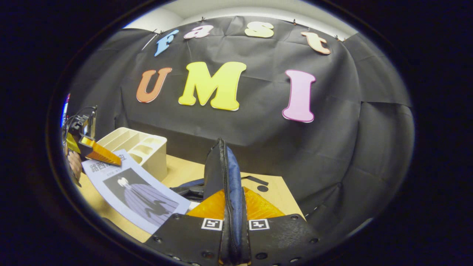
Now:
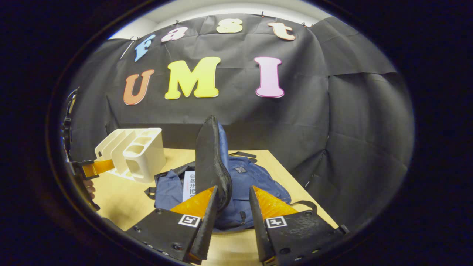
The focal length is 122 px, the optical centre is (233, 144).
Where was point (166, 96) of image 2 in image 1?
[180, 101]
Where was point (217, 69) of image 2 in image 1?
[241, 78]
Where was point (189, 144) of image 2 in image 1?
[198, 157]
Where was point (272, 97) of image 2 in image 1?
[300, 121]
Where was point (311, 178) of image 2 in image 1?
[317, 207]
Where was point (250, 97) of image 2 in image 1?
[274, 117]
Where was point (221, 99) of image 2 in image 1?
[241, 115]
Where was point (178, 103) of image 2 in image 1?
[192, 111]
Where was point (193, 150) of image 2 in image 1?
[201, 166]
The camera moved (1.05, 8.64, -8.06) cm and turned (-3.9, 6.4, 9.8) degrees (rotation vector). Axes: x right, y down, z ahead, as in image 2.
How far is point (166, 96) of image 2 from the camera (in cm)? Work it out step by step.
Match in image 1: (180, 101)
Lens distortion: too large to triangulate
Estimated depth ≈ 64.4 cm
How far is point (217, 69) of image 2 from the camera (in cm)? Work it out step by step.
Match in image 1: (241, 78)
Lens distortion: too large to triangulate
Estimated depth ≈ 58.7 cm
